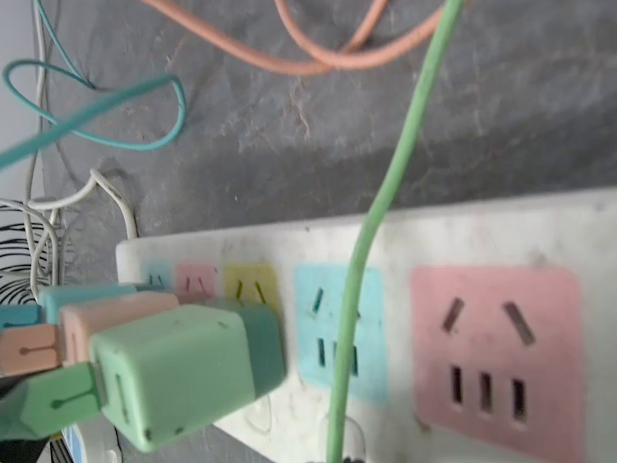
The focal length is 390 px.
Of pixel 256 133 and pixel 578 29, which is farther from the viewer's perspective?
pixel 256 133

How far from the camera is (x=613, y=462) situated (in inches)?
2.30

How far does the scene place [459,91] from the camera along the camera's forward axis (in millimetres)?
109

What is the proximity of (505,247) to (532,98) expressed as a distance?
0.044 metres

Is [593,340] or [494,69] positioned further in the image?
[494,69]

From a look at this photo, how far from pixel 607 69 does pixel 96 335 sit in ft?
0.478

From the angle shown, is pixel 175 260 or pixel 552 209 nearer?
pixel 552 209

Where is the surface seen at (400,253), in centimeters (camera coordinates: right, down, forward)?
(2.2, 0.5, 8.9)

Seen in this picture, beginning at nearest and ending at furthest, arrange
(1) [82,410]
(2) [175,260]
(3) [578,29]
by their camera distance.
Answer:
(3) [578,29], (1) [82,410], (2) [175,260]

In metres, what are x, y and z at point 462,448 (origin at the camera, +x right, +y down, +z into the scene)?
(0.033, 0.044, 0.078)

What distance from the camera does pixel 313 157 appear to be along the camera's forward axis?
0.154 m

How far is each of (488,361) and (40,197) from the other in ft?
2.276

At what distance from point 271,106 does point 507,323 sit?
13.3cm

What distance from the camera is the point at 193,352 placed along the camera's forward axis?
102mm

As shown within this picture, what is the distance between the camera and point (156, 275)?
198mm

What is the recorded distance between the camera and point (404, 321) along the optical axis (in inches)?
3.49

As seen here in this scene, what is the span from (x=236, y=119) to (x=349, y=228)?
0.377 ft

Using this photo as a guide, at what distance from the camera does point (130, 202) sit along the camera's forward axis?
1.021 feet

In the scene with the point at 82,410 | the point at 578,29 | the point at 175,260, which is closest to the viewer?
the point at 578,29

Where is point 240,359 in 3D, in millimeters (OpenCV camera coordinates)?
(-19, 35, 110)

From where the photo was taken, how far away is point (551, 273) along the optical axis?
2.58 inches

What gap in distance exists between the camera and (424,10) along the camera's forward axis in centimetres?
11.6

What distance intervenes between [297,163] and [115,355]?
9.4 cm
